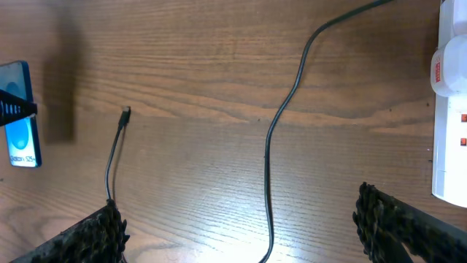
Laterally, the phone lies away from the gripper tips by 12.2 inches left.
Lining my fingers up with the white adapter takes a sideways move of 7.2 inches right.
In the eye-in-hand camera, the up/down gap between the gripper's aim and the white adapter is 1.7 inches up.
The forward offset of the phone from the gripper's fingertips along the gripper's axis is 10.4 inches.
